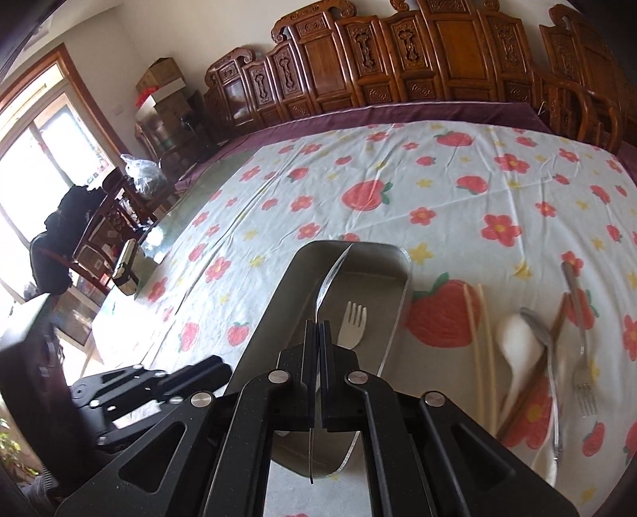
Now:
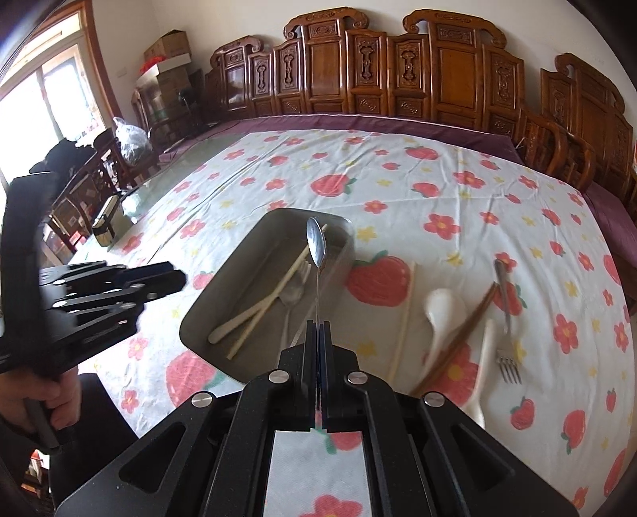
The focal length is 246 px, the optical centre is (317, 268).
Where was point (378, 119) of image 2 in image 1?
[392, 107]
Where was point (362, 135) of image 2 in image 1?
[384, 129]
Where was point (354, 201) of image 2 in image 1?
[396, 212]
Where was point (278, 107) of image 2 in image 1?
[286, 114]
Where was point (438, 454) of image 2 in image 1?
on the gripper
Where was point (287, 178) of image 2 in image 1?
[313, 194]
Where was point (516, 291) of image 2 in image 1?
[587, 298]
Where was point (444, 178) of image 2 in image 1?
[487, 166]
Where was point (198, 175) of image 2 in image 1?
[214, 203]
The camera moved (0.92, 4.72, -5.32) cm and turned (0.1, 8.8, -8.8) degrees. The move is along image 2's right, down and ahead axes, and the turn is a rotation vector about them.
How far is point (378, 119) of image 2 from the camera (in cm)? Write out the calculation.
In image 1: (392, 107)
Lens distortion: too large to triangulate
Depth by eye ~ 98.6 cm
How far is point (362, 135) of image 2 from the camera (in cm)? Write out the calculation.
In image 1: (384, 129)
Lens distortion: too large to triangulate
Depth by eye ~ 58.0 cm
